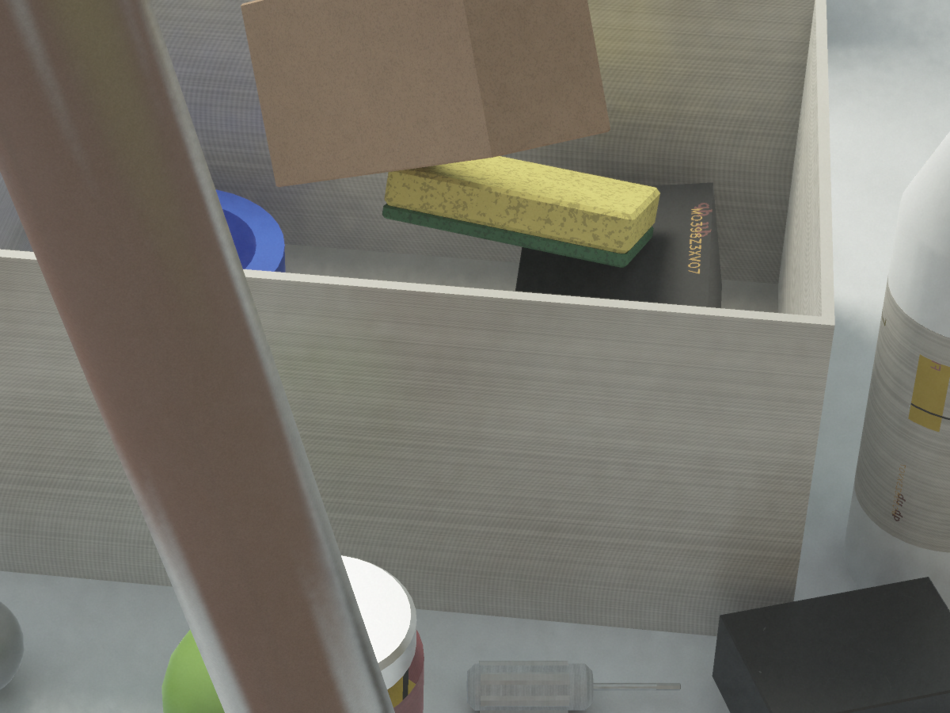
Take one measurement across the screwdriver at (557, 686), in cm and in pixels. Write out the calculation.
True span ≈ 8.8 cm
Opposite edges: (467, 686), (680, 686)
Apparent span = 680 − 467 = 213 px
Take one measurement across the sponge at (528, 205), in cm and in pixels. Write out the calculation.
True span ≈ 12.6 cm
Opposite edges: (388, 177), (652, 230)
Apparent span = √((652 − 388)² + (230 − 177)²) = 269 px
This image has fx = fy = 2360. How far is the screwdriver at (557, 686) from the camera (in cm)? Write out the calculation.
Distance = focal length × true span / apparent span = 2360 × 8.8 / 213 = 97.5 cm
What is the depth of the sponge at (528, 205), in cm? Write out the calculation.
Distance = focal length × true span / apparent span = 2360 × 12.6 / 269 = 110.5 cm
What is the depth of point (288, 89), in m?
1.034
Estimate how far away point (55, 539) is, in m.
1.011
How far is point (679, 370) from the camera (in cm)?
92.0
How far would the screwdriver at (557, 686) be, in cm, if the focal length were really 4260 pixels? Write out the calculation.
Distance = focal length × true span / apparent span = 4260 × 8.8 / 213 = 176.0 cm
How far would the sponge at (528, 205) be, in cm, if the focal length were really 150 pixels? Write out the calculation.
Distance = focal length × true span / apparent span = 150 × 12.6 / 269 = 7.0 cm
